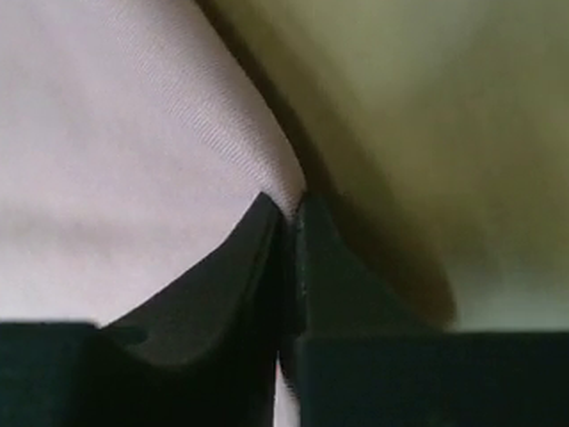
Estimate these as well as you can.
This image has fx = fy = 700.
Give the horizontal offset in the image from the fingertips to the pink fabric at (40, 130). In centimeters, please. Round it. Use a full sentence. Taken left-right from the claw, the pink fabric at (40, 130) is located 7 centimeters left.
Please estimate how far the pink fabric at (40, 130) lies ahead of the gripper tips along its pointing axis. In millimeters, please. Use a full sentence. The forward offset of the pink fabric at (40, 130) from the gripper's fingertips along the gripper's pointing direction is 35 millimeters.
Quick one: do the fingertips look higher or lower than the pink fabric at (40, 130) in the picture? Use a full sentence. The fingertips are lower in the picture.
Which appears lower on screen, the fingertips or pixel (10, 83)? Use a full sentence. In the photo, the fingertips appear lower than pixel (10, 83).
